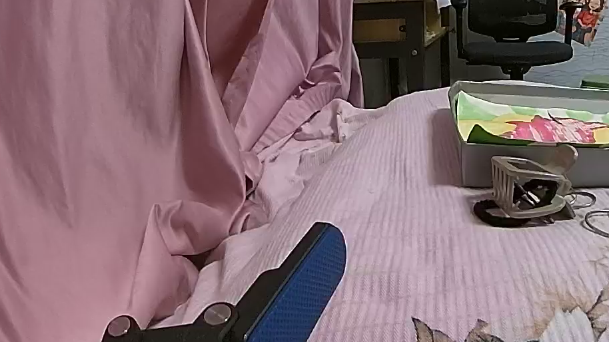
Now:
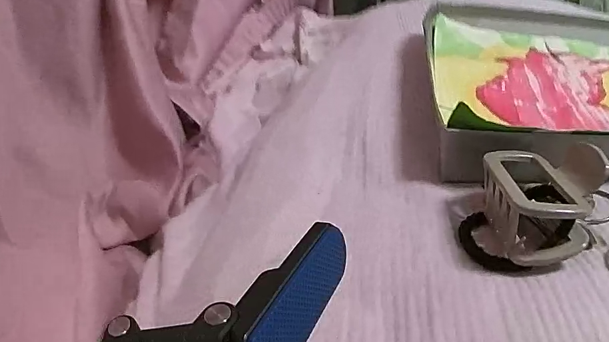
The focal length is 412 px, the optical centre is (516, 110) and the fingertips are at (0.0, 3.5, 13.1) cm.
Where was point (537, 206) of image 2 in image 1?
[526, 171]
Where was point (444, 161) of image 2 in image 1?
[464, 174]
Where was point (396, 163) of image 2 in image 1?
[429, 176]
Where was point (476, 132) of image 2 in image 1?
[487, 145]
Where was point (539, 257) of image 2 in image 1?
[529, 212]
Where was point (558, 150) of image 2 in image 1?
[546, 157]
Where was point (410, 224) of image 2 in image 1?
[439, 206]
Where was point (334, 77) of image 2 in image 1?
[375, 135]
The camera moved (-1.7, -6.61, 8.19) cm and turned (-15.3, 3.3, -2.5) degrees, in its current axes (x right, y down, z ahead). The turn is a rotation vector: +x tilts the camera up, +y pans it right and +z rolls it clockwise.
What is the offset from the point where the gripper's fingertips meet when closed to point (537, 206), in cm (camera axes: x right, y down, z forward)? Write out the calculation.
Match in image 1: (526, 171)
Lens distortion: small
Corrected for the turn = (526, 171) rotated by (15.3, -3.3, 2.5) degrees = (502, 60)
Shift in y = 60 - 206 = -146 px
Pixels from centre = 60 - 110 = -50 px
Depth = (focal length * move down - pixels from centre * move ahead) / shift = (412 * (-6.61) - (-50) * 8.19) / (-146) = (-2723.32 - (-409.5)) / (-146) = -2313.82 / (-146) = 15.8 cm
Right of the camera = (x - centre x) * depth / focal length = (537 - 516) * 15.8 / 412 = 0.8 cm
Down from the camera = (y - centre y) * depth / focal length = (206 - 110) * 15.8 / 412 = 3.7 cm
From the fingertips = (right, down, depth) - fingertips = (0.8, 3.7, 15.8) - (0.0, 3.5, 13.1) = (0.8, 0.2, 2.7) cm
Between the fingers? no
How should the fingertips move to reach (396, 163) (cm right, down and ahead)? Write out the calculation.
Match in image 1: (429, 176)
Lens distortion: small
Corrected for the turn = (429, 176) rotated by (15.3, -3.3, 2.5) degrees = (404, 61)
Shift in y = 61 - 163 = -102 px
Pixels from centre = 61 - 110 = -49 px
Depth = (focal length * move down - pixels from centre * move ahead) / shift = (412 * (-6.61) - (-49) * 8.19) / (-102) = (-2723.32 - (-401.31)) / (-102) = -2322.01 / (-102) = 22.8 cm
Right of the camera ~ -6.9 cm
Down from the camera ~ 3.0 cm
From the fingertips = (right, down, depth) - fingertips = (-6.9, 3.0, 22.8) - (0.0, 3.5, 13.1) = (-6.9, -0.5, 9.7) cm
Between the fingers? no
